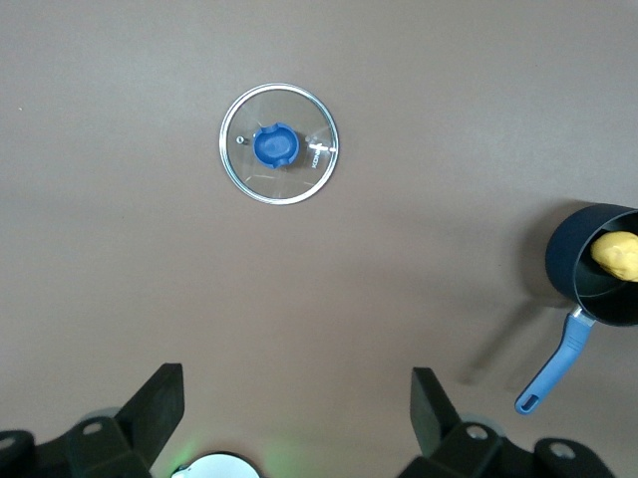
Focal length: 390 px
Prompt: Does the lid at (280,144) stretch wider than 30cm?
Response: No.

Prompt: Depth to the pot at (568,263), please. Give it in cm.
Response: That's 53.7cm.

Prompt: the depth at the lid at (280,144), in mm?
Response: I'd estimate 518mm.

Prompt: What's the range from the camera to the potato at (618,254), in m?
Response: About 0.528m.

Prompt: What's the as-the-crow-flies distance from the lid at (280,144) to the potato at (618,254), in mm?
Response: 488mm

